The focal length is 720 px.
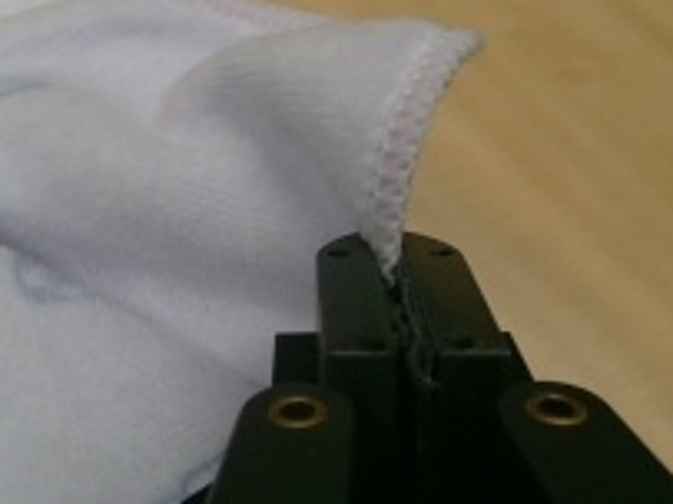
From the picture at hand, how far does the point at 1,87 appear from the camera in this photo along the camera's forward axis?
165 millimetres

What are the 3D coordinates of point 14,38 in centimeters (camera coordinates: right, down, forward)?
(-7.8, -5.2, 17.2)

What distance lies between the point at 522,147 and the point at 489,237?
0.101 ft

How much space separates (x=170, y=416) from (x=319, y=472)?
3.53 inches

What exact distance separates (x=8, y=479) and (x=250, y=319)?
0.186 feet

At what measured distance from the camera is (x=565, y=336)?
18.7cm

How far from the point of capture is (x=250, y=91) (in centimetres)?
13.8

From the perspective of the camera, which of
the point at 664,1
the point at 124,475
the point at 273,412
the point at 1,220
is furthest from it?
the point at 664,1

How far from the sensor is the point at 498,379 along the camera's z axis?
0.258 ft

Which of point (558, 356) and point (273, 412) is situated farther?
point (558, 356)

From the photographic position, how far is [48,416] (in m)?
0.14

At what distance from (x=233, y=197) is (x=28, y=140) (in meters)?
0.05

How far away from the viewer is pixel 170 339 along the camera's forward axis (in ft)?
0.53

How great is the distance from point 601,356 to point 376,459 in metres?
0.12

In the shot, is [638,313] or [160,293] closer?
[160,293]

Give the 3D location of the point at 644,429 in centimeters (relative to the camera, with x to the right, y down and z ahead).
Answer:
(7.7, 4.4, 18.2)

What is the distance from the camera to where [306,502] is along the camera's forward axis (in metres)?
0.06

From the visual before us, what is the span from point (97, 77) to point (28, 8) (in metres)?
0.03

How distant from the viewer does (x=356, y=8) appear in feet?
0.70

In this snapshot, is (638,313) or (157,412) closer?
(157,412)

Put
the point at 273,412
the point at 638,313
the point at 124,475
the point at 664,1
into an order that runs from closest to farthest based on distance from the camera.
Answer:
1. the point at 273,412
2. the point at 124,475
3. the point at 638,313
4. the point at 664,1

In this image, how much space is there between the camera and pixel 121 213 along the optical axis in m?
0.15

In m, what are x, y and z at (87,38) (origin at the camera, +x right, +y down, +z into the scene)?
(-0.061, -0.052, 0.174)
